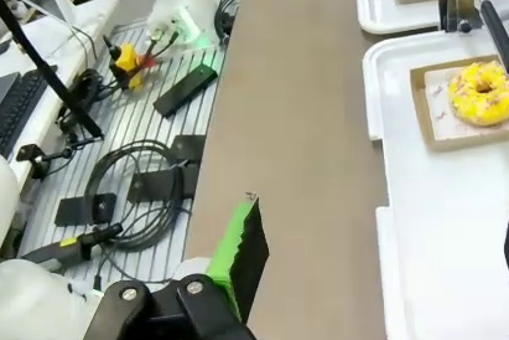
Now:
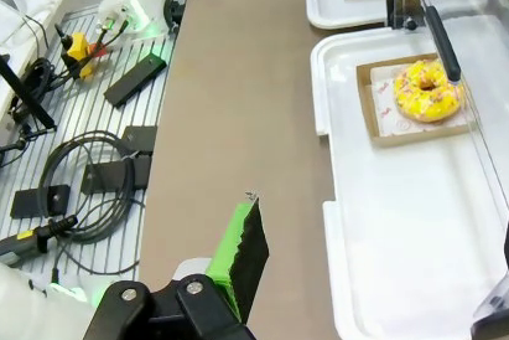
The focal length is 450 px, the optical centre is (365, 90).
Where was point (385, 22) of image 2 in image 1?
[438, 26]
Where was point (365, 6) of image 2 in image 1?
[418, 11]
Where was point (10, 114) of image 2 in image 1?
[57, 124]
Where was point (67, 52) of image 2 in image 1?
[116, 63]
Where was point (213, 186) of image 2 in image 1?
[262, 193]
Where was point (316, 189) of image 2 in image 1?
[369, 195]
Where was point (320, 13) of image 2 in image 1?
[371, 18]
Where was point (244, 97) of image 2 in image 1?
[295, 103]
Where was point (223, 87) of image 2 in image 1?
[274, 94]
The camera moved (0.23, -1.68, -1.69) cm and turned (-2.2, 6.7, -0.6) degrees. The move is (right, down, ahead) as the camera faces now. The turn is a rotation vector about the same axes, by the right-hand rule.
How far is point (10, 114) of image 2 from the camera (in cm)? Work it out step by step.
Match in image 1: (57, 124)
Lens distortion: too large to triangulate
Estimated depth ≈ 85.6 cm
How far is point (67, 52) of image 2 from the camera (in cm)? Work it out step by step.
Match in image 1: (116, 63)
Lens distortion: too large to triangulate
Estimated depth ≈ 87.6 cm
